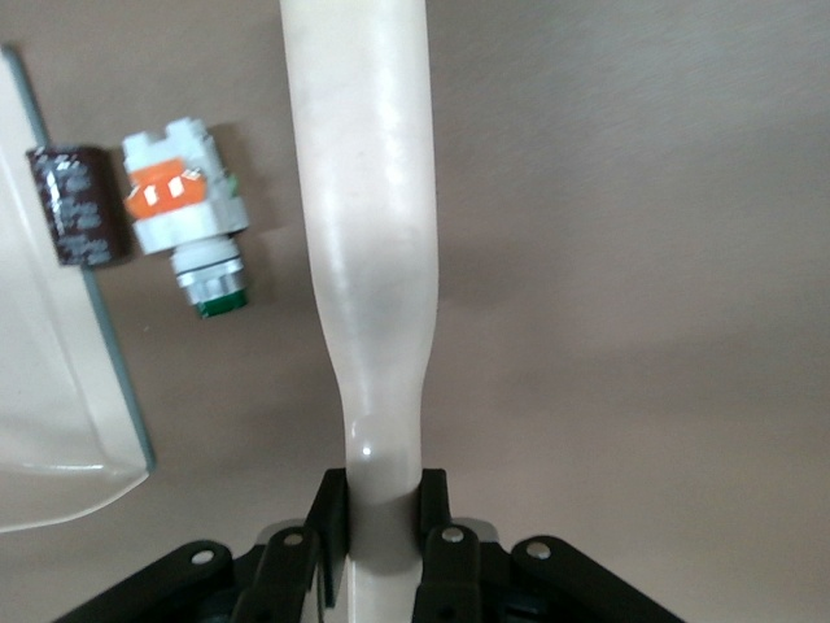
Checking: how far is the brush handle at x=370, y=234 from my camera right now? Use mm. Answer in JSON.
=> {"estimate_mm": 127}
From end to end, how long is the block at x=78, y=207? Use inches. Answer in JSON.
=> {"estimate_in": 2.2}
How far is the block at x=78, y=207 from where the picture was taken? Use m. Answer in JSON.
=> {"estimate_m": 0.235}
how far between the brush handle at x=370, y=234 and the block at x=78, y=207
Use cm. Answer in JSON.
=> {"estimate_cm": 18.6}
